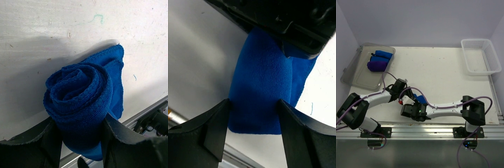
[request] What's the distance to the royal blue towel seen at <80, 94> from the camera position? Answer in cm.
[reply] 9.0 centimetres.
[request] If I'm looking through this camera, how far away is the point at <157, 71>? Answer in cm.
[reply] 30.6 centimetres.
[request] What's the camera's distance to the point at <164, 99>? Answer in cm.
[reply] 48.2 centimetres.
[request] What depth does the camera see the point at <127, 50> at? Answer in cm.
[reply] 19.4 centimetres.
